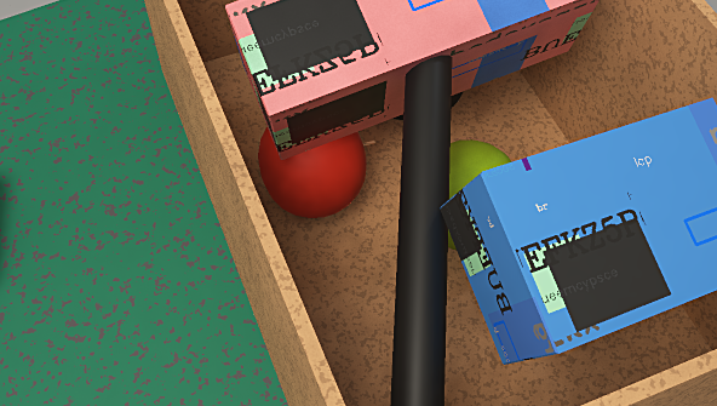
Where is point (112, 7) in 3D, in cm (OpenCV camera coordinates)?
(-19.9, -15.7, 63.0)

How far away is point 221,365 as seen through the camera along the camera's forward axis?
474 millimetres

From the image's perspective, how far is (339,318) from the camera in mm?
491

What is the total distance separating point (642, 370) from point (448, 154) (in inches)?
7.69

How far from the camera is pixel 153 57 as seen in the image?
1.979 feet

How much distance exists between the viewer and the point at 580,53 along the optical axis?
0.52 metres

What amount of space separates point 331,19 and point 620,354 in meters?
0.27

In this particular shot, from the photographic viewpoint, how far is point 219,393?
46.5cm

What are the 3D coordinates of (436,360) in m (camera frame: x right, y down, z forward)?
(0.036, 0.072, 0.360)

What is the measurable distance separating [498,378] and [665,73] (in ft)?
0.66

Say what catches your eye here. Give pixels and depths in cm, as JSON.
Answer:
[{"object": "box", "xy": [408, 16], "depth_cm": 41.3}]

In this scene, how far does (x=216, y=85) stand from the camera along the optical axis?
58.7 cm

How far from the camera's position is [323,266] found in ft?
1.67

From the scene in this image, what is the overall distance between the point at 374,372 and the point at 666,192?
20.5 cm

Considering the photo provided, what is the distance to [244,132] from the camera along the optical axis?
565mm
